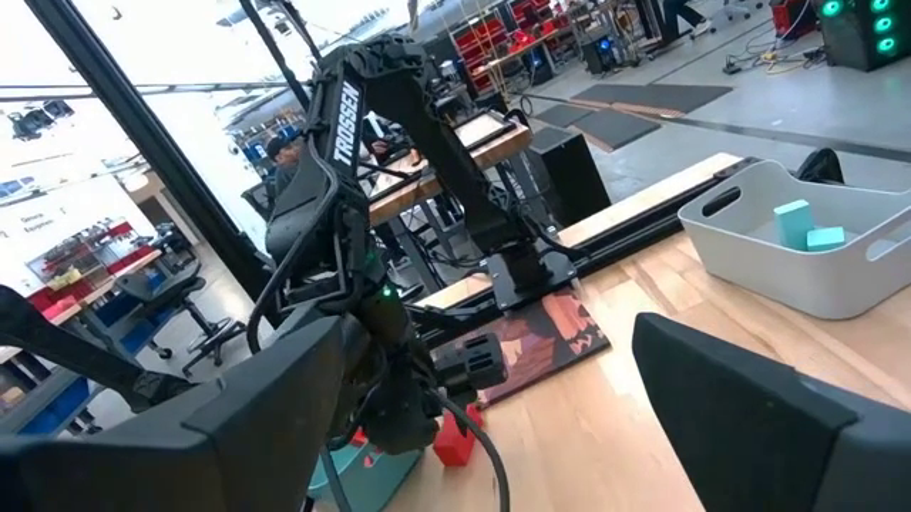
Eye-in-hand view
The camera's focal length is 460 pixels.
If the gray bin @ 830,283 stays put, which way does the teal bin @ 375,471 go to reach it, right or left?
Answer:
Right.
With respect to the picture, does the teal bin @ 375,471 head down or up to reach the gray bin @ 830,283?
Answer:
Up.
moving the gripper 44 centimetres forward: do the fingertips end up short of the gray bin @ 830,283?
Answer:
No.
